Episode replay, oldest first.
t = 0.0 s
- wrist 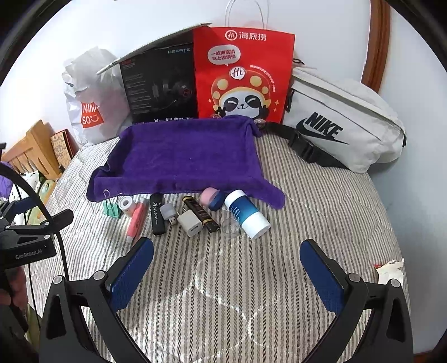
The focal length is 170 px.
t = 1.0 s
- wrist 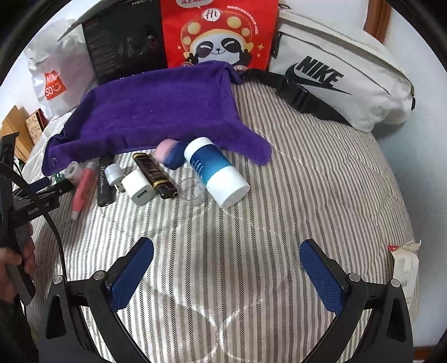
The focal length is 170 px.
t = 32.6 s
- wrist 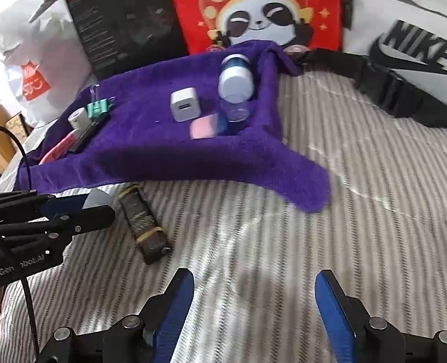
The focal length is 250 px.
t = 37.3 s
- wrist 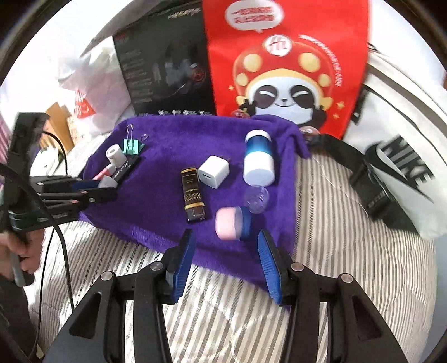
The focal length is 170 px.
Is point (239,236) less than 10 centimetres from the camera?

Nope.

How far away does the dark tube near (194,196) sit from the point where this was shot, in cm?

About 19.8 centimetres.

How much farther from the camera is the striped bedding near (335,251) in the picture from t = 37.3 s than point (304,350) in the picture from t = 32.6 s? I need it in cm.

5.2 centimetres.

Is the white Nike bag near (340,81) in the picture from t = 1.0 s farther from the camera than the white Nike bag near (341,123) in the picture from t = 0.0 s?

Nope.

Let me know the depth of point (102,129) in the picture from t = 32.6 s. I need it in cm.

About 31.3 centimetres.

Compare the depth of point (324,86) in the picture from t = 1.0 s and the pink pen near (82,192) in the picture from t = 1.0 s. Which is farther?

Point (324,86) in the picture from t = 1.0 s.

